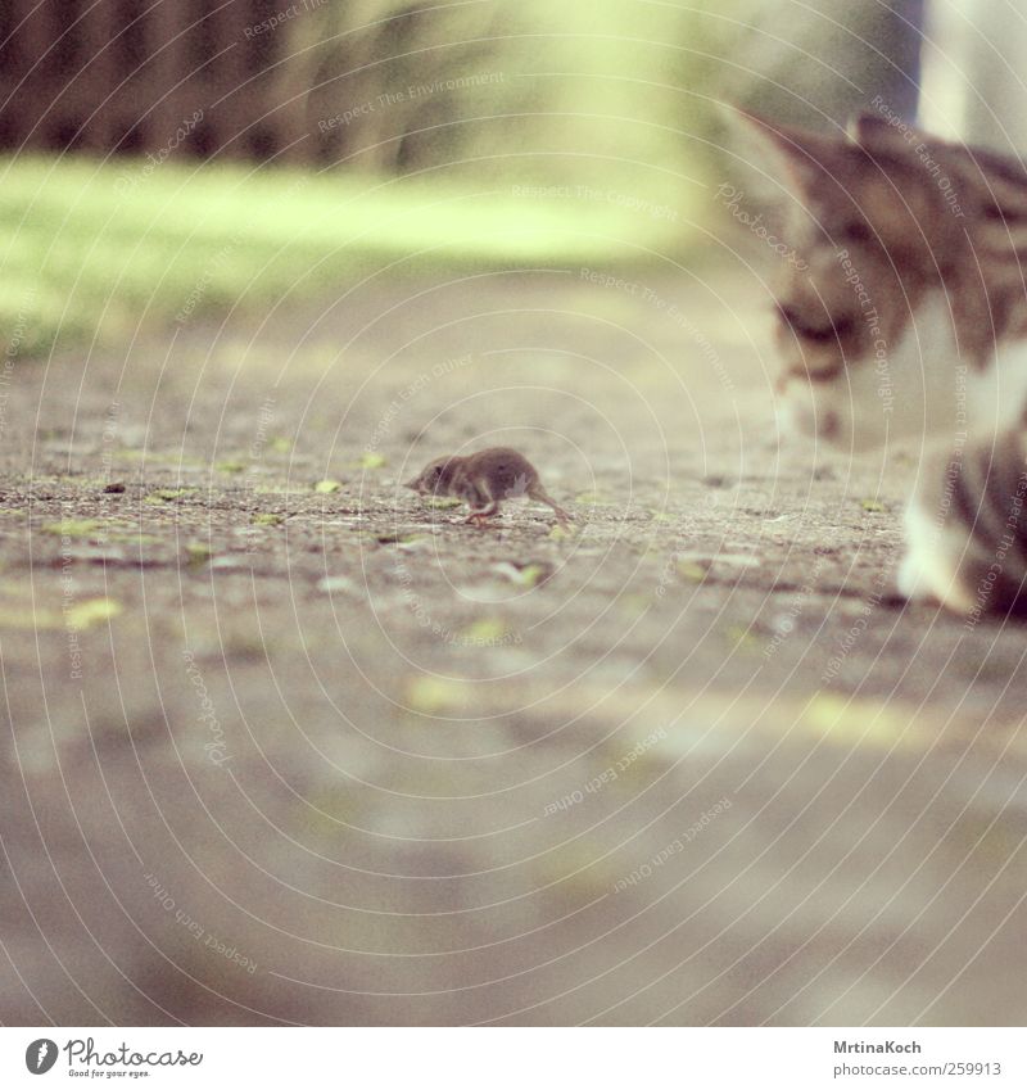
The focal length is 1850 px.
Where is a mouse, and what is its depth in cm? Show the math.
Location: (484, 482)
Endpoints: (406, 482), (569, 515)
Apparent span = √((569 - 406)² + (515 - 482)²) = 166 px
Actual span ≈ 6.5 cm
Distance = focal length · actual span / apparent span = 1850 · 6.5 / 166 = 72.4 cm
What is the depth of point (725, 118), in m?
0.717
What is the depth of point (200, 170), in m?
0.723
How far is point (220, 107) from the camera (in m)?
0.719
